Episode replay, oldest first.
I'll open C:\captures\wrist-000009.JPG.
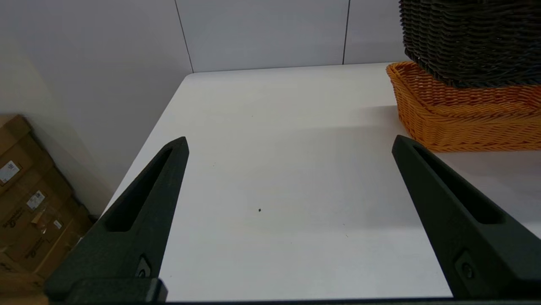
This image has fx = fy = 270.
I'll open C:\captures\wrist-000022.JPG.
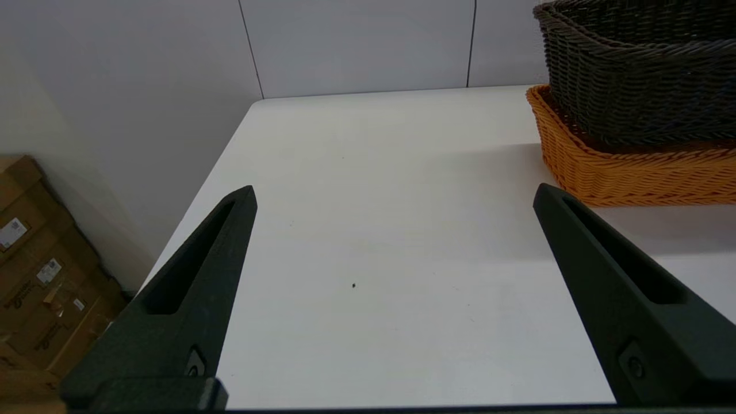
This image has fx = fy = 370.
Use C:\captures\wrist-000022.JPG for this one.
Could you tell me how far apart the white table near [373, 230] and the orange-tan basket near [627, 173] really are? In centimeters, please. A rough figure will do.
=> about 27 cm
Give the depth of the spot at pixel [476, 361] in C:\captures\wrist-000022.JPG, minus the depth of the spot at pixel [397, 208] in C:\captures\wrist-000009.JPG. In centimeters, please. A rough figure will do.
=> -6 cm
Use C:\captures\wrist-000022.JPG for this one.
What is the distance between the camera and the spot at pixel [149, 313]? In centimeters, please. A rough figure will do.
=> about 8 cm
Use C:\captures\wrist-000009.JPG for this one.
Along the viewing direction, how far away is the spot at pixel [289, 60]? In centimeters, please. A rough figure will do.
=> about 69 cm
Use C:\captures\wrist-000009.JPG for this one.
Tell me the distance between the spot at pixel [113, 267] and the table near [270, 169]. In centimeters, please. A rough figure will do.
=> about 36 cm
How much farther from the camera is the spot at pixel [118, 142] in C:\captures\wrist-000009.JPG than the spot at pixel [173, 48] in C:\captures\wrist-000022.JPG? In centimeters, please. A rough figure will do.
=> 20 cm
